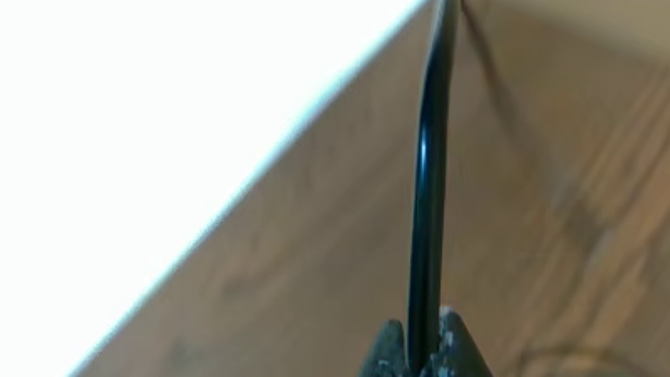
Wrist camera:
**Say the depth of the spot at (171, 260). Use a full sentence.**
The spot at (171, 260) appears at a camera distance of 554 millimeters.

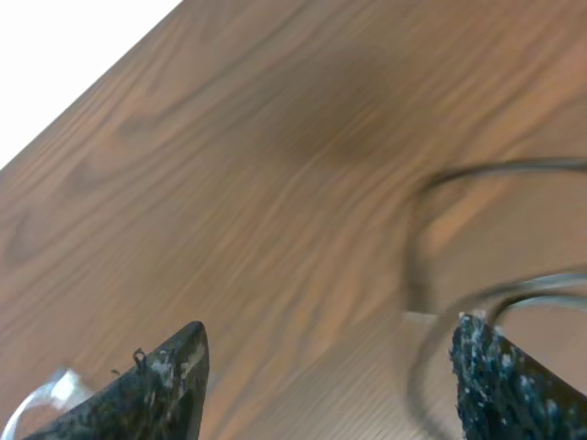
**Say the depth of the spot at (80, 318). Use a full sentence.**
The spot at (80, 318) appears at a camera distance of 367 millimeters.

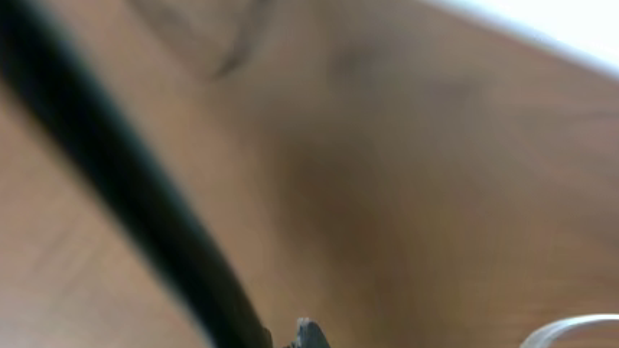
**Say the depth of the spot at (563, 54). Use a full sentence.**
The spot at (563, 54) appears at a camera distance of 429 millimeters.

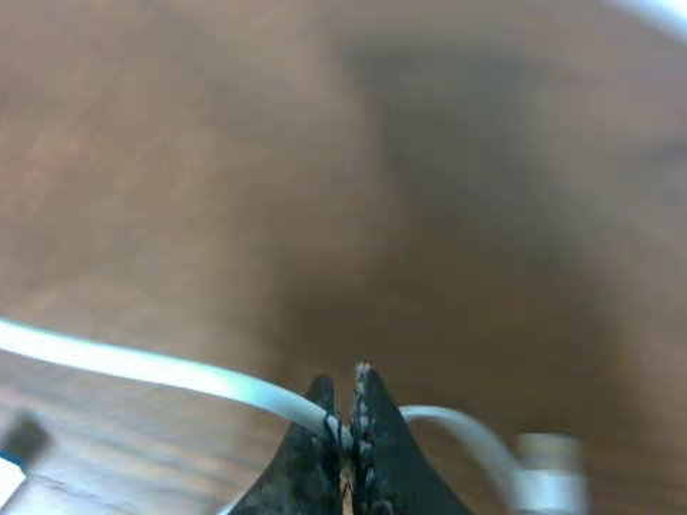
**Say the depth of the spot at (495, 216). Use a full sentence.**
The spot at (495, 216) appears at a camera distance of 201 millimeters.

